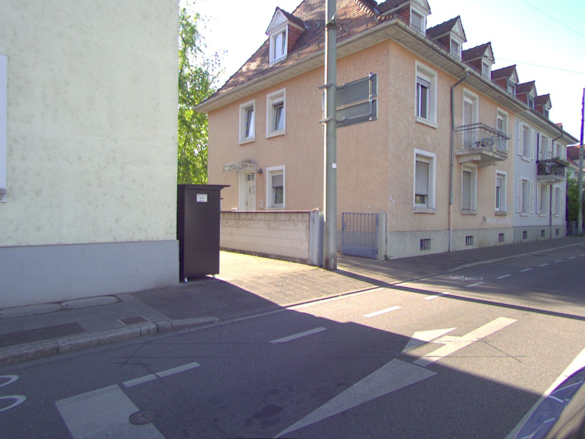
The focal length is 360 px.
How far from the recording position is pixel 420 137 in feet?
45.1

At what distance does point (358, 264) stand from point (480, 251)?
7520 mm

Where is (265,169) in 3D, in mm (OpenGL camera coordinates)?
(-1279, 2239, -16939)

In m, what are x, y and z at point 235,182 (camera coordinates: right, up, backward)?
(-3.01, 1.88, -18.78)

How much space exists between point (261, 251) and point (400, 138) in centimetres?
606

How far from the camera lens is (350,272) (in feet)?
31.1

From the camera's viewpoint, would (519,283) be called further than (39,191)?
Yes

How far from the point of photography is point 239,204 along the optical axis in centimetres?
1849

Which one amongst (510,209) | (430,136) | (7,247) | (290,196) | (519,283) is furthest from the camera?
(510,209)

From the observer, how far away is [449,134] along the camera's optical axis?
15.4m

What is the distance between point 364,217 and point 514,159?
12977mm

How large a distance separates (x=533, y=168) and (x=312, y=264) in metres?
20.3

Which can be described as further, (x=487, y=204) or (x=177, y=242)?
(x=487, y=204)

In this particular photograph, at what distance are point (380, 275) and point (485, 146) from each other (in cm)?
1225

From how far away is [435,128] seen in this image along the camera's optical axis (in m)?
14.5

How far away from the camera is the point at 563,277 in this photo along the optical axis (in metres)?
9.85

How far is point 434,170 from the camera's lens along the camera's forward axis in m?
14.7

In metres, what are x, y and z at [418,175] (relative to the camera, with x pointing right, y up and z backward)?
(4.76, 1.62, -14.09)

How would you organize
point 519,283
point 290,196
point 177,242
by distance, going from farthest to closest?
1. point 290,196
2. point 519,283
3. point 177,242

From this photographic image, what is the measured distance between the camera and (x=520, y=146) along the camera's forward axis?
71.3ft

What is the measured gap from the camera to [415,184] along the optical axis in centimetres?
1354

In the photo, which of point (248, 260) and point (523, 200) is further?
point (523, 200)

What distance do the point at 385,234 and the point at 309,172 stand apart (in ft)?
14.0
